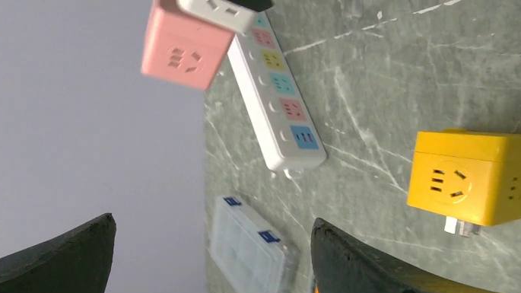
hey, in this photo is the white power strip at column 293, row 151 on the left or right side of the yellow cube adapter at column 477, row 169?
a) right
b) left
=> b) left
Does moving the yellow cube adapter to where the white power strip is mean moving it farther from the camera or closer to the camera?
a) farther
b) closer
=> a) farther
